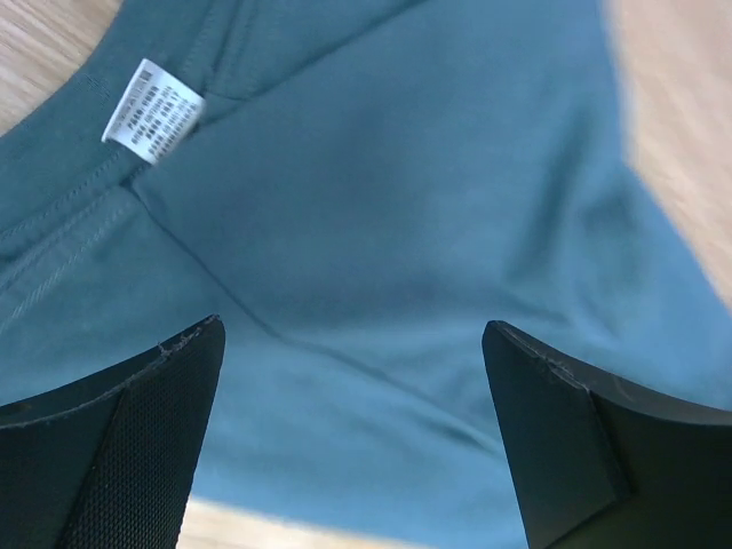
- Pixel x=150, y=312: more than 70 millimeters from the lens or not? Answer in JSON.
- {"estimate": true}
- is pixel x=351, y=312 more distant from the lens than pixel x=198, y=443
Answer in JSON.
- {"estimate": true}
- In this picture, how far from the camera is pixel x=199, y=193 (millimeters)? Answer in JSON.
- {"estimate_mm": 150}
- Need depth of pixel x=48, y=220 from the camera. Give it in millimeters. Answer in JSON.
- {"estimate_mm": 137}
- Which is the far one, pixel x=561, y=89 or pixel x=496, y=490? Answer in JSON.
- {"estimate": "pixel x=496, y=490"}
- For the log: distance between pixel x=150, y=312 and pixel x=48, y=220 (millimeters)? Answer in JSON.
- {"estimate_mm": 43}
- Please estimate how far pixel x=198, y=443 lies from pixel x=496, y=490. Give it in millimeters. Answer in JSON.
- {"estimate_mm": 199}
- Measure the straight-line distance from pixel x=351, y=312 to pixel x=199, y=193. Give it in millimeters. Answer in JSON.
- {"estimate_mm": 75}
